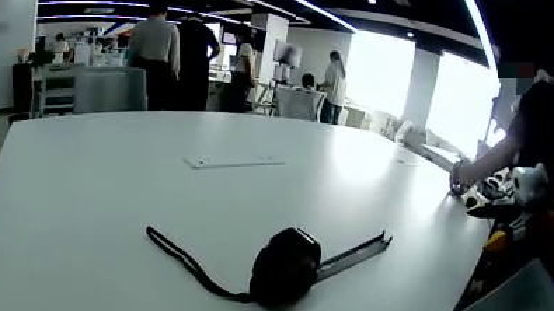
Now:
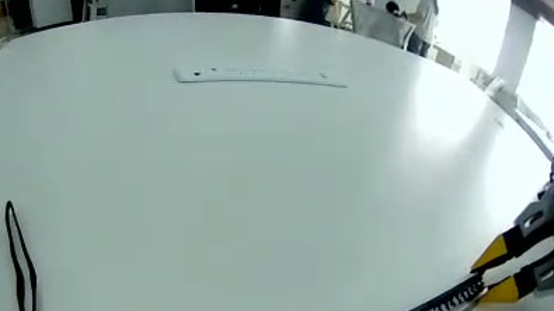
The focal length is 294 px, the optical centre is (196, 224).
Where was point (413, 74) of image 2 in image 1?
[330, 143]
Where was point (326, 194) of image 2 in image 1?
[303, 219]
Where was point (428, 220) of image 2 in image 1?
[355, 224]
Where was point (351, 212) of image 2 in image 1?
[317, 225]
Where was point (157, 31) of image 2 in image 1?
[150, 129]
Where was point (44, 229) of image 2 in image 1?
[183, 244]
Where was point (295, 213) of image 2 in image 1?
hidden
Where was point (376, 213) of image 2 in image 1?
[328, 224]
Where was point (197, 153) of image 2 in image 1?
[237, 207]
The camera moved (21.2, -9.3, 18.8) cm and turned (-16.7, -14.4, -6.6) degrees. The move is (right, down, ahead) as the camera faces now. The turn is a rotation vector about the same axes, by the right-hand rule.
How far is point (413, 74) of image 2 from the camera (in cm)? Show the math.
In image 1: (330, 143)
Lens distortion: too large to triangulate
Depth by eye ~ 62.9 cm
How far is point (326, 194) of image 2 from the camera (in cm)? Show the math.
In image 1: (303, 219)
Lens distortion: too large to triangulate
Depth by eye ~ 25.1 cm
